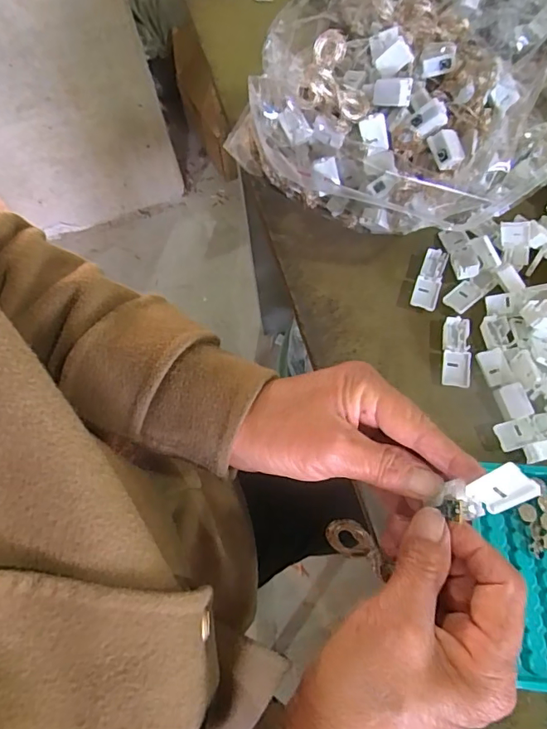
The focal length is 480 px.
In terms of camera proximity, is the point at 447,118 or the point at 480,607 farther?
the point at 447,118

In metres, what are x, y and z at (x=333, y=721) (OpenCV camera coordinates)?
(0.025, 0.146, 0.195)

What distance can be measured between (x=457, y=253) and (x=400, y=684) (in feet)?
1.04

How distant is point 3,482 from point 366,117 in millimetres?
329

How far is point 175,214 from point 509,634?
127.7 centimetres

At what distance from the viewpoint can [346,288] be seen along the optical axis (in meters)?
0.39

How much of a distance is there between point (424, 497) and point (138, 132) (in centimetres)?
112.2

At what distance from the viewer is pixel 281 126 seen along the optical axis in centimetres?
36.5

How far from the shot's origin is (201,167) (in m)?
1.37

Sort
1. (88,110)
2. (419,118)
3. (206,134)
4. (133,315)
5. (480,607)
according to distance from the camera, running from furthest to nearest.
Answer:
(206,134) > (88,110) > (419,118) > (133,315) > (480,607)

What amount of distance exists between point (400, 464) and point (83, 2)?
3.261ft

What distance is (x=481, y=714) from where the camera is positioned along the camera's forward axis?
19.2 cm

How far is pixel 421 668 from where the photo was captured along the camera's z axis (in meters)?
0.19

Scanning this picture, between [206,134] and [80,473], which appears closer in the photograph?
[80,473]

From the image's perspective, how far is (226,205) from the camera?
52.22 inches

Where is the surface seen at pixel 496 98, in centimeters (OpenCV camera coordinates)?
(16.9, -20.2, 36.1)

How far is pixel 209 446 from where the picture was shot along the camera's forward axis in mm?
250

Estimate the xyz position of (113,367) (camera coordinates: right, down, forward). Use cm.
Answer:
(-8.6, 0.2, 25.5)

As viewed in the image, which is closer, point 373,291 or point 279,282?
point 373,291

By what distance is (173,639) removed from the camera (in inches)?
7.67

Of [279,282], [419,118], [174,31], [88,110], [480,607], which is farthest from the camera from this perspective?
[174,31]

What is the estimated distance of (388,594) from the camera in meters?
0.21

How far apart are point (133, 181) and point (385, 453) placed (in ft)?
3.81
